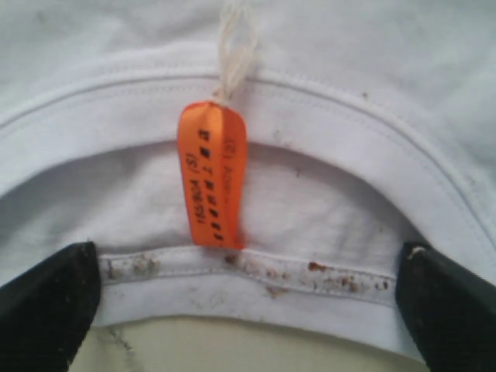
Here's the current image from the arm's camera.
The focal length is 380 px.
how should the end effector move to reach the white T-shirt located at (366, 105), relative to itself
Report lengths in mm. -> 31 to the right; 51 up; 4 forward
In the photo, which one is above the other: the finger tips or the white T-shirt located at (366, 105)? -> the white T-shirt located at (366, 105)
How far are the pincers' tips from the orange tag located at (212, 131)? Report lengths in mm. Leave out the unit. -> 53
